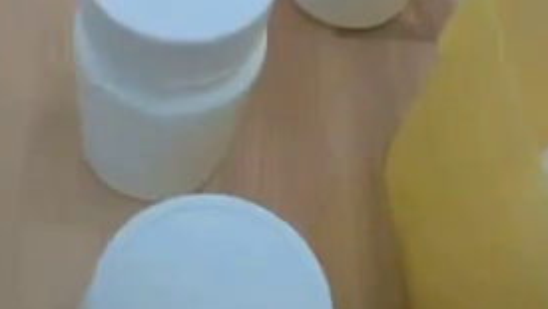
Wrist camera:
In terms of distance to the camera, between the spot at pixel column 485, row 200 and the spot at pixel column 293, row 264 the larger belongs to the spot at pixel column 485, row 200.
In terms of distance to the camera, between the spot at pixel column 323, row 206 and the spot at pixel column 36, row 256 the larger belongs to the spot at pixel column 323, row 206.
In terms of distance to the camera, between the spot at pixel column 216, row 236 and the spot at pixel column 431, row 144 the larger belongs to the spot at pixel column 431, row 144.
